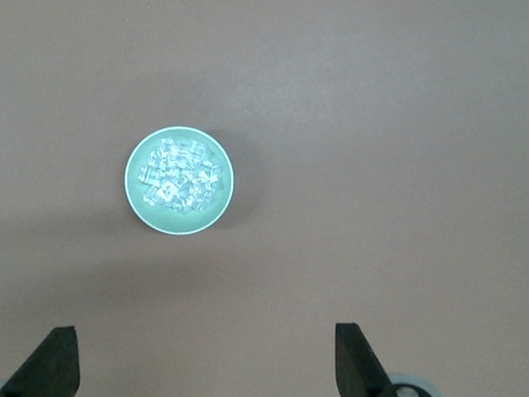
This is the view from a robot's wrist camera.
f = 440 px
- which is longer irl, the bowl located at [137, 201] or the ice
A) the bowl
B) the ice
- A
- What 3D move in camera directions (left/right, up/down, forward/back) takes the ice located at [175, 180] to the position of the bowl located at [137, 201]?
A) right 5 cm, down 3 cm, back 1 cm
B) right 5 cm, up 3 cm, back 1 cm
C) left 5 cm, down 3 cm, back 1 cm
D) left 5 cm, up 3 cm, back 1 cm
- C
